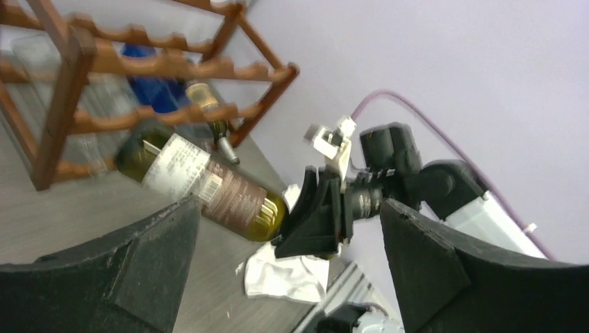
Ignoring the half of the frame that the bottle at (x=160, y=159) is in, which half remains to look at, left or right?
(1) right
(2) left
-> (1)
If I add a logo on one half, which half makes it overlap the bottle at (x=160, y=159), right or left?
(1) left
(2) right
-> (1)
